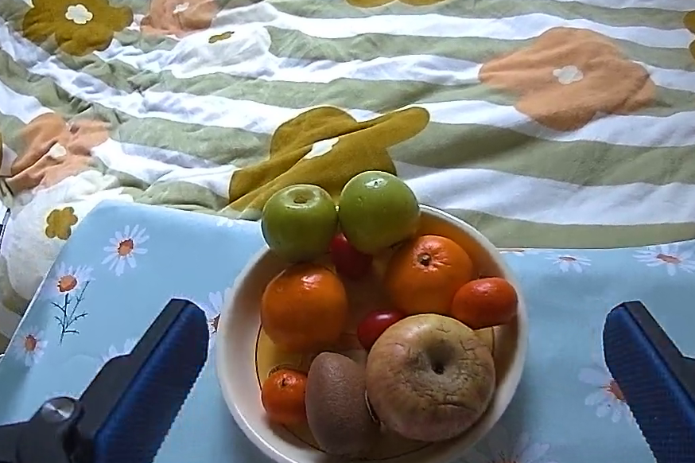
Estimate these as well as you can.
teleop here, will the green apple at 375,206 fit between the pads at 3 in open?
yes
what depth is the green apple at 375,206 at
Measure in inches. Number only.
12.2
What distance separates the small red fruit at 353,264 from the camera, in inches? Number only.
13.3
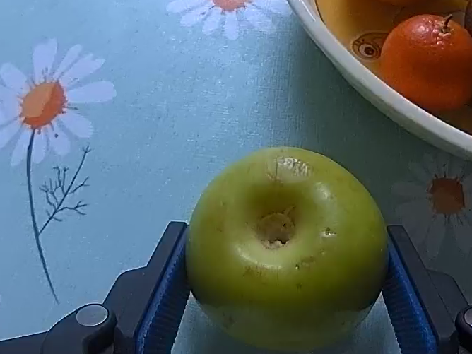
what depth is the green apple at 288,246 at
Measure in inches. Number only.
3.9
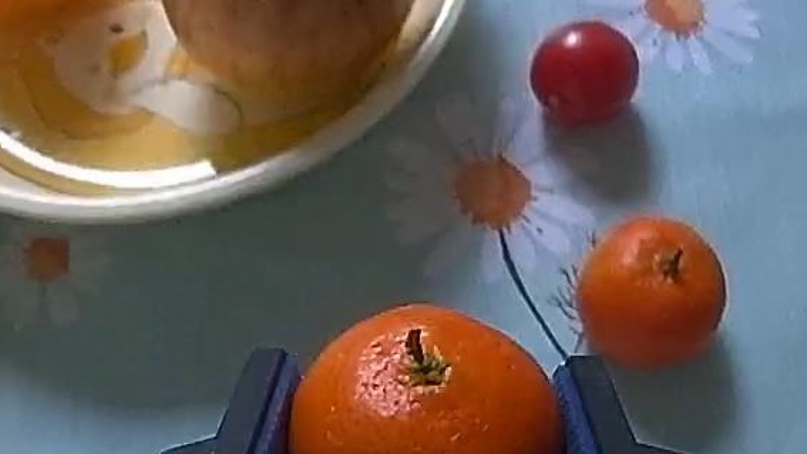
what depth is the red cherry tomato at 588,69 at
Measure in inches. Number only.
9.7
